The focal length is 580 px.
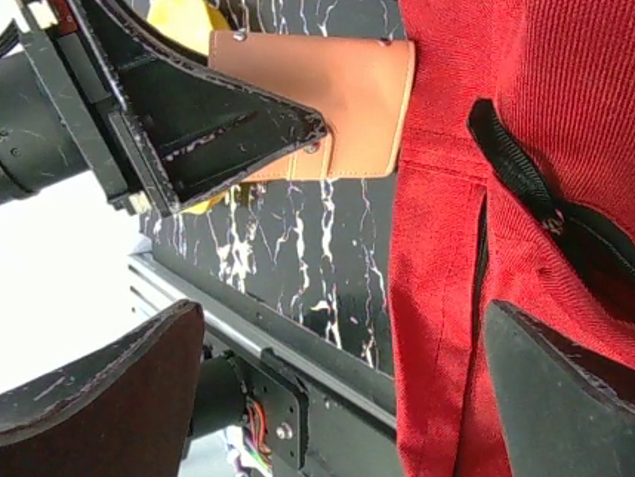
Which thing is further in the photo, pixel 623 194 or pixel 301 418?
pixel 301 418

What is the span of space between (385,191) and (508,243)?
0.14 m

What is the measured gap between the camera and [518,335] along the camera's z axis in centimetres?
11.9

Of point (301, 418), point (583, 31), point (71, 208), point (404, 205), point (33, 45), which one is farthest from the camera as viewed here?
point (71, 208)

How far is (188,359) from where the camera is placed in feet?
0.44

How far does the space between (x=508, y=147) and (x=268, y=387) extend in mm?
355

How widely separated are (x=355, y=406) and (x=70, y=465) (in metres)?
0.33

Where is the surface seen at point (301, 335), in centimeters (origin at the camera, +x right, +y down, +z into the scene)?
(-1.2, 7.5, 45.1)

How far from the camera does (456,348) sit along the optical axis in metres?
0.28

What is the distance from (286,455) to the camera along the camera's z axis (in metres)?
0.48

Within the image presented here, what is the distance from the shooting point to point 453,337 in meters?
0.29

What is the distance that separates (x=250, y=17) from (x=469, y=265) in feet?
0.93

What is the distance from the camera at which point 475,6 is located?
0.24 meters

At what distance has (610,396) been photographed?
0.08 metres

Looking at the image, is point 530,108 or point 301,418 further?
point 301,418

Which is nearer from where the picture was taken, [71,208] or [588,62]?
[588,62]

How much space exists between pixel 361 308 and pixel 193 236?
265mm

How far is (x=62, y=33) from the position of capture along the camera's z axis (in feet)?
0.72

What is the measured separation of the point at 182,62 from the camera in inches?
9.37

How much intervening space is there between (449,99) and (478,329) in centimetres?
11.2

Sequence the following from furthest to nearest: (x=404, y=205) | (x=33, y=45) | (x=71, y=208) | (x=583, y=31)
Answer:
(x=71, y=208)
(x=404, y=205)
(x=33, y=45)
(x=583, y=31)

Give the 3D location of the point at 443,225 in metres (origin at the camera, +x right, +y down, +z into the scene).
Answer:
(0.062, -0.006, 0.283)

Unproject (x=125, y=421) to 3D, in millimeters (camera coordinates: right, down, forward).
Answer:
(-32, 31, 99)
